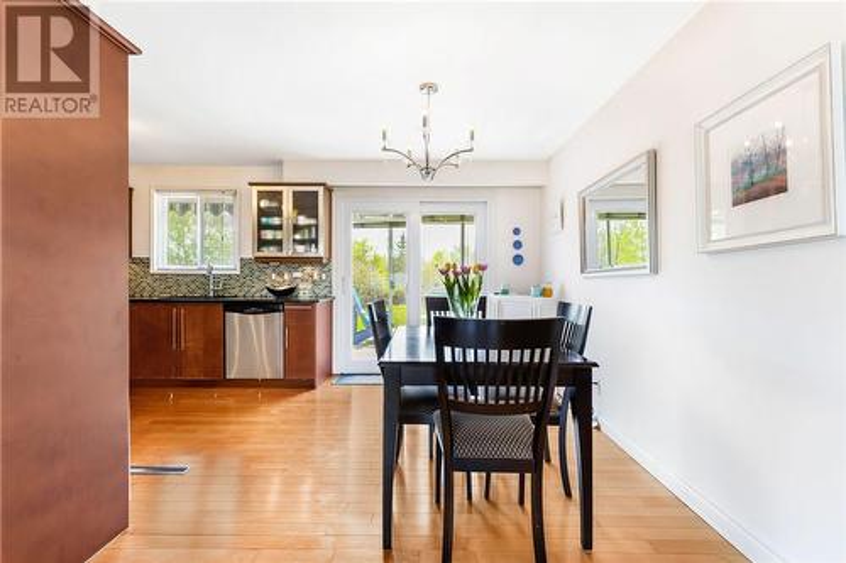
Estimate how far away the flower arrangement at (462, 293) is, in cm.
264.1
